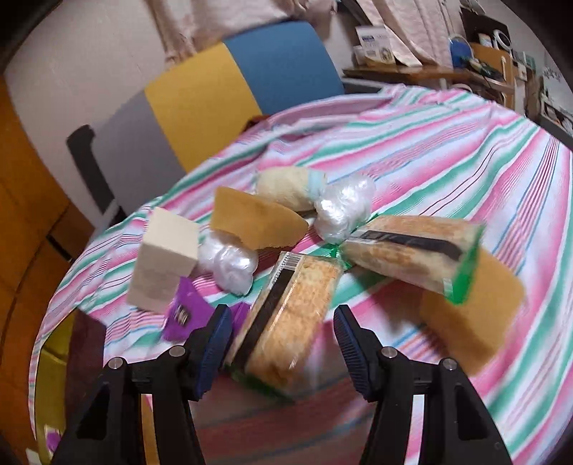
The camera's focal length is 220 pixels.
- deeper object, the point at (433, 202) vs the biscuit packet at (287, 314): point at (433, 202)
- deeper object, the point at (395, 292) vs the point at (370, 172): point at (370, 172)
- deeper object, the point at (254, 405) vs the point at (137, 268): point at (137, 268)
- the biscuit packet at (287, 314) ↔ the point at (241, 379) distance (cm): 5.1
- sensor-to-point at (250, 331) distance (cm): 12.9
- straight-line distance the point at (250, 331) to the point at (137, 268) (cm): 11.1
